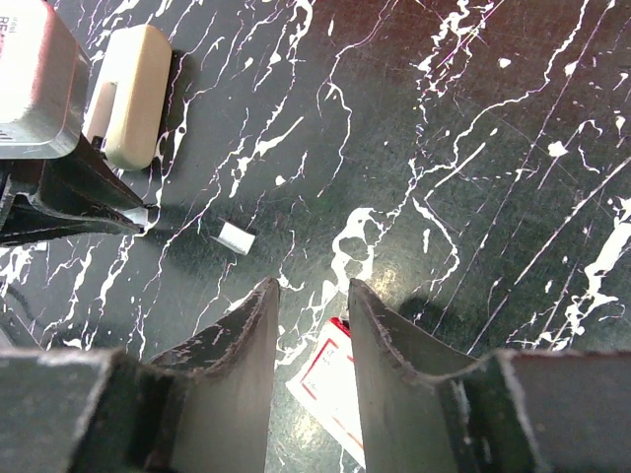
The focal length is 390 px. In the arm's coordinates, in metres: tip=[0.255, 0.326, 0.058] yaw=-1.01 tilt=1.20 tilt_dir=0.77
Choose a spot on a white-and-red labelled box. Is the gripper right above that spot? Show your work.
White-and-red labelled box: at (322, 386)
Where the gripper would land: (359, 302)
Offset right in the image: about -0.016 m
Offset up in the image: about -0.038 m
Image right, in the arm's axes = (cos(yaw), sin(yaw)) = (cos(-1.01), sin(-1.01)) = (0.532, -0.847)
Image up, in the arm's axes = (-sin(yaw), cos(yaw)) = (0.847, 0.532)
Move = offset right * image right + offset up * image up = -0.016 * (0.532, -0.847) + (-0.038) * (0.847, 0.532) = (-0.041, -0.007) m
Goal = tip + move = (0.255, 0.326) + (-0.041, -0.007) = (0.214, 0.319) m
Distance to move = sqrt((-0.041)^2 + (-0.007)^2) = 0.042 m
Lined up (within 0.02 m)? 0.042 >= 0.02, so no
